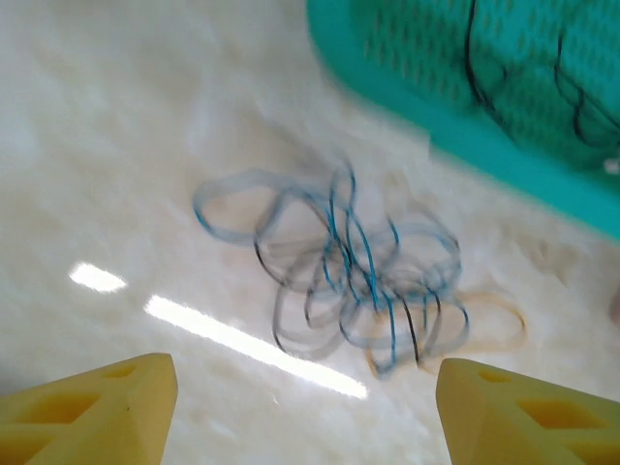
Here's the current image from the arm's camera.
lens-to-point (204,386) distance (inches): 10
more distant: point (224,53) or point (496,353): point (496,353)
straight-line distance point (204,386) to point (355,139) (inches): 7
